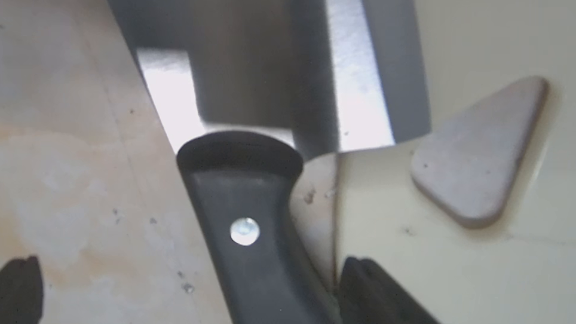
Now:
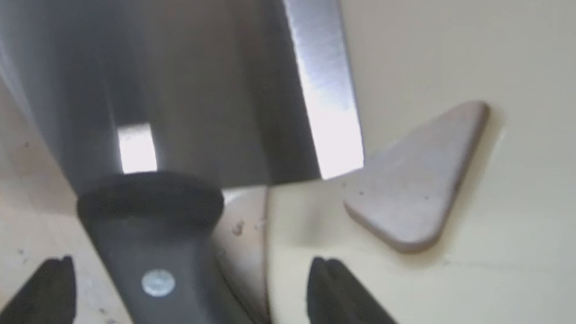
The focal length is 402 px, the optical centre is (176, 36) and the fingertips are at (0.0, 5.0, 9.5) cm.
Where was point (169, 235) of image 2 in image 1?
[257, 186]
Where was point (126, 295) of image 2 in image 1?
[214, 244]
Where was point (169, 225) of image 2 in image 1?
[258, 176]
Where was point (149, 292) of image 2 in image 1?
[235, 240]
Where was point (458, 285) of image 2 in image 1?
[520, 259]
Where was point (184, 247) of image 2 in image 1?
[269, 199]
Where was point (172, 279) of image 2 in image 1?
[257, 228]
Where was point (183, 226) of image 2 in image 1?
[270, 178]
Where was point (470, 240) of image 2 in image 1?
[532, 214]
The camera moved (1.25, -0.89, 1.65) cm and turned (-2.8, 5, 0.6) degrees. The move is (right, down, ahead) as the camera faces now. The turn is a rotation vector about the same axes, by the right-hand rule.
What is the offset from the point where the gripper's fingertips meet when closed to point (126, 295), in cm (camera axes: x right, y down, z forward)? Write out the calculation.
Same point in image 1: (214, 244)
Lens distortion: small
Corrected for the turn = (214, 244) rotated by (2.8, -5, -0.6) degrees = (180, 219)
Disparity in y = 219 − 295 = -76 px
Pixels from centre = 219 − 36 = 183 px
Depth = (focal length × move down − pixels from centre × move ahead) ÷ disparity = (402 × (-0.89) − 183 × 1.65) ÷ (-76) = (-357.78 − 301.95) ÷ (-76) = -659.73 ÷ (-76) = 8.7 cm
Right of the camera ≈ -1.1 cm
Down from the camera ≈ 5.2 cm
From the fingertips = (right, down, depth) − fingertips = (-1.1, 5.2, 8.7) − (0.0, 5.0, 9.5) = (-1.1, 0.2, -0.8) cm
Is that point where the fingertips would close? yes
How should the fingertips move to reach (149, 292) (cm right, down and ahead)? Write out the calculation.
Same point in image 1: (235, 240)
Lens distortion: small
Corrected for the turn = (235, 240) rotated by (2.8, -5, -0.6) degrees = (201, 214)
Disparity in y = 214 − 292 = -78 px
Pixels from centre = 214 − 36 = 178 px
Depth = (focal length × move down − pixels from centre × move ahead) ÷ disparity = (402 × (-0.89) − 178 × 1.65) ÷ (-78) = (-357.78 − 293.7) ÷ (-78) = -651.48 ÷ (-78) = 8.4 cm
Right of the camera ≈ -0.6 cm
Down from the camera ≈ 5.0 cm
From the fingertips = (right, down, depth) − fingertips = (-0.6, 5.0, 8.4) − (0.0, 5.0, 9.5) = (-0.6, 0.0, -1.1) cm
Is that point where the fingertips would close? yes
